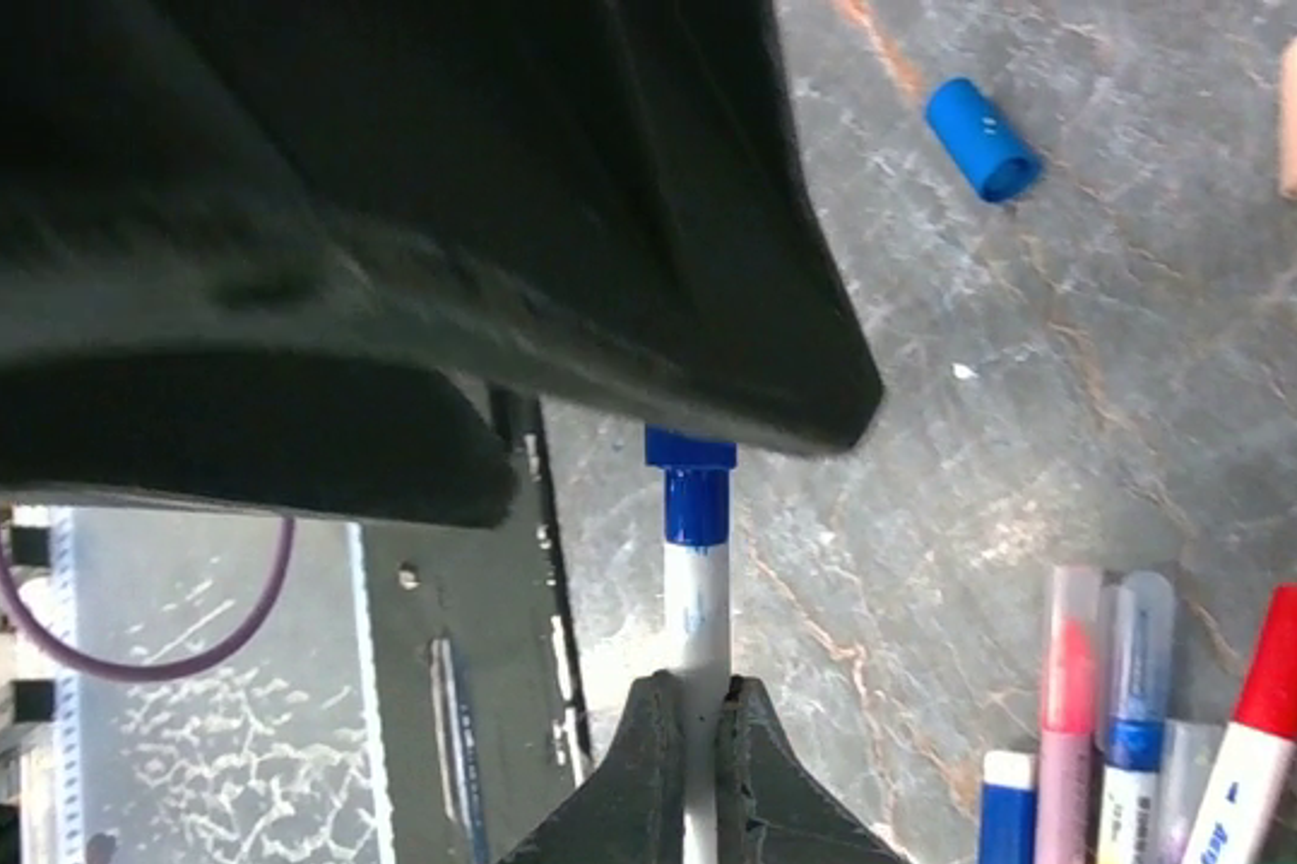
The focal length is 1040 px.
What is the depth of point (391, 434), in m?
0.157
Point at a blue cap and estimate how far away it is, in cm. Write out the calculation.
Position in the image: (997, 162)
Opposite edges: (936, 90), (1021, 192)
Apparent size = sqrt((1021 - 936)^2 + (192 - 90)^2) = 133 px
True size: about 3.4 cm
Distance from the camera = focal length * true size / apparent size = 1040 * 3.4 / 133 = 26.6 cm
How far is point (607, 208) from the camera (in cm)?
9.1
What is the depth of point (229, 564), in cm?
53.4
